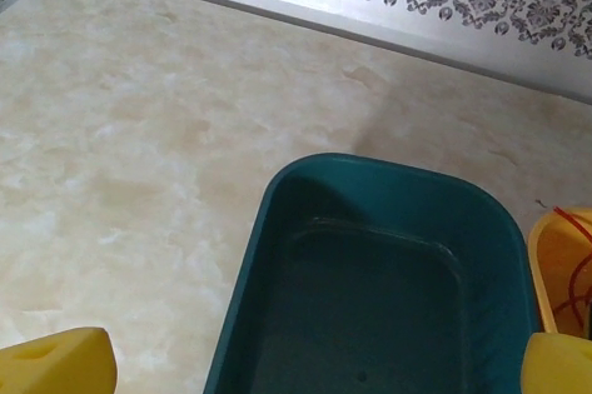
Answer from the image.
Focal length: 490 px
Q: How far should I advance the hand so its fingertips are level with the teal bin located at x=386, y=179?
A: Around 23.0cm
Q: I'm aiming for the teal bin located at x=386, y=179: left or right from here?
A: Right
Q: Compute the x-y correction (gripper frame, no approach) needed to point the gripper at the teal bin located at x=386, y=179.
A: Right 4.6cm; down 7.6cm
